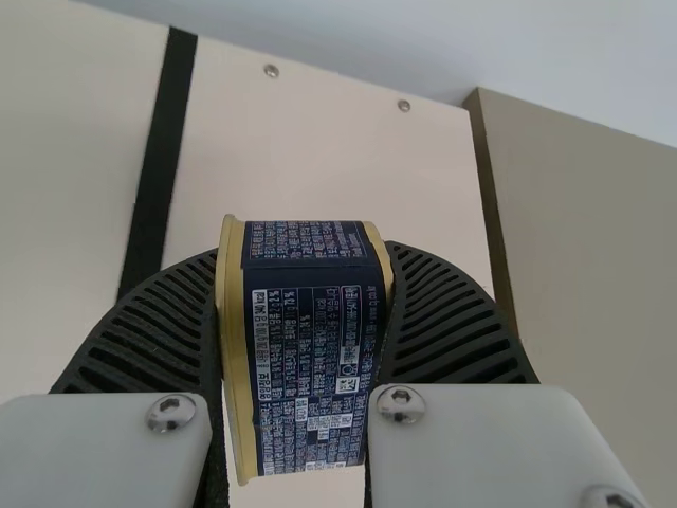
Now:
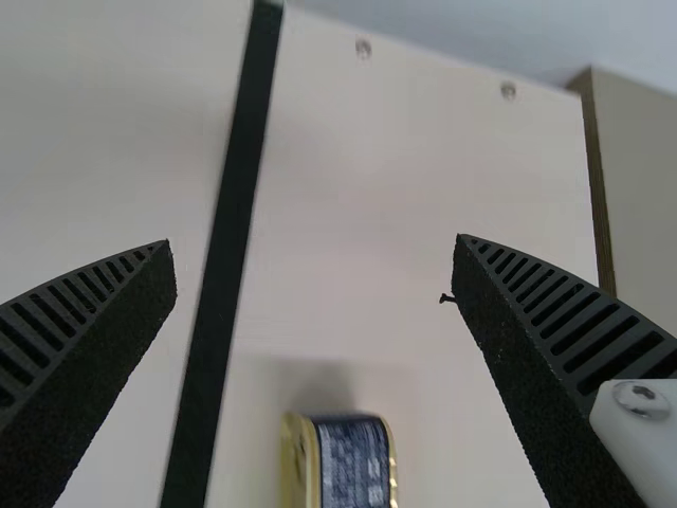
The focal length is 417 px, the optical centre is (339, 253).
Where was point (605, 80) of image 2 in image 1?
[490, 98]
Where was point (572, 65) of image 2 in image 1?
[461, 86]
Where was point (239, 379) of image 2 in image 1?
hidden
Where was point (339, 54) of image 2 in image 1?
[249, 79]
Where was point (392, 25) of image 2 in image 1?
[302, 55]
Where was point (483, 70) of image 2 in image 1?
[381, 91]
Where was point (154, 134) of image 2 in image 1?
[76, 150]
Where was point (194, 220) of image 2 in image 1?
[114, 225]
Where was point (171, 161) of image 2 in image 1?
[92, 173]
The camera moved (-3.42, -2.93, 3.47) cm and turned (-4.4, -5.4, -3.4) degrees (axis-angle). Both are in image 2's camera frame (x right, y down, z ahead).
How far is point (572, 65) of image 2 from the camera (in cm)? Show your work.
Match in image 1: (461, 86)
Lens distortion: small
With the camera's turn undone = (461, 86) rotated by (4.4, 5.4, 3.4) degrees = (522, 50)
Shift in x = 522 - 572 = -50 px
Pixels from centre = 522 - 339 = 183 px
Depth = (focal length * move right - pixels from centre * move ahead) / shift = (417 * (-3.42) - 183 * 3.47) / (-50) = (-1426.14 - 635.01) / (-50) = -2061.15 / (-50) = 41.2 cm
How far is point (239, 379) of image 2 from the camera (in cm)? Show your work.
Match in image 1: hidden, so can't triangulate
Estimated depth ~ 24.1 cm
